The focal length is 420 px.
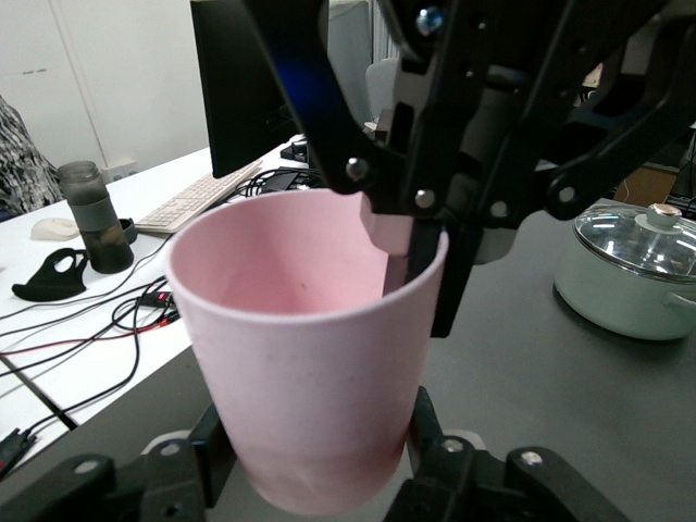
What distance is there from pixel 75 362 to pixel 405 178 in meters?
0.732

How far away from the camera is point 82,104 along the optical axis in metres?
1.990

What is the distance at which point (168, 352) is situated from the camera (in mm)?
677

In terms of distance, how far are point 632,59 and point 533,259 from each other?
2.762 ft

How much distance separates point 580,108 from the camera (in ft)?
0.439

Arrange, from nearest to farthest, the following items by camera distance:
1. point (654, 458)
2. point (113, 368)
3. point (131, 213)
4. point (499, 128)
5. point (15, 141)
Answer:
point (499, 128), point (654, 458), point (113, 368), point (131, 213), point (15, 141)

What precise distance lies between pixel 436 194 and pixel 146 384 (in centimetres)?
64.0

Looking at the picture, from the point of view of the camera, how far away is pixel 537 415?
23.00 inches

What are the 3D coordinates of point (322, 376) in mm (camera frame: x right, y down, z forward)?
(-6, 23, 86)

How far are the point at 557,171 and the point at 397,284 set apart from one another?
0.057 meters

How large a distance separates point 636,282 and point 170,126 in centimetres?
244.0

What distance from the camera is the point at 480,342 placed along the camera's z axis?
0.698 m

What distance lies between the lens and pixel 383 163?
0.105 meters

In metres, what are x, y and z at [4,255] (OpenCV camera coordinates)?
(-0.741, -0.023, 0.894)

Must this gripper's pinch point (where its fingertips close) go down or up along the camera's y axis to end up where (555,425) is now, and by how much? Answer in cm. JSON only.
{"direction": "down", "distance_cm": 15.7}

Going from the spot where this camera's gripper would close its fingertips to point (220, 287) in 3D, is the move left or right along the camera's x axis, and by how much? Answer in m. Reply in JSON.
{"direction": "left", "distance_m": 0.027}

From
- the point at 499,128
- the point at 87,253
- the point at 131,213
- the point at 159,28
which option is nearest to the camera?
the point at 499,128

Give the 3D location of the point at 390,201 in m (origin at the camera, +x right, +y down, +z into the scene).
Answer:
(0.010, -0.017, 0.111)

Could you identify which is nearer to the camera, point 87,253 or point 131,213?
point 87,253

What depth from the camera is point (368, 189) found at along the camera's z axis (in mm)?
109

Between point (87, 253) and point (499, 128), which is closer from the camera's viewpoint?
point (499, 128)

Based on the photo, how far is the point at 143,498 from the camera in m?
0.087

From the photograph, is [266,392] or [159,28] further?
[159,28]

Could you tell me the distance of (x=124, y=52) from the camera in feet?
6.800

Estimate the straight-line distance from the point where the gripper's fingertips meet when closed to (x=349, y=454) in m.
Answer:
0.061

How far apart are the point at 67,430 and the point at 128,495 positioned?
58.7 centimetres

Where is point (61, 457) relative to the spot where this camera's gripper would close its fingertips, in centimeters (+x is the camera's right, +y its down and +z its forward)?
(-35.6, 18.0, 36.4)
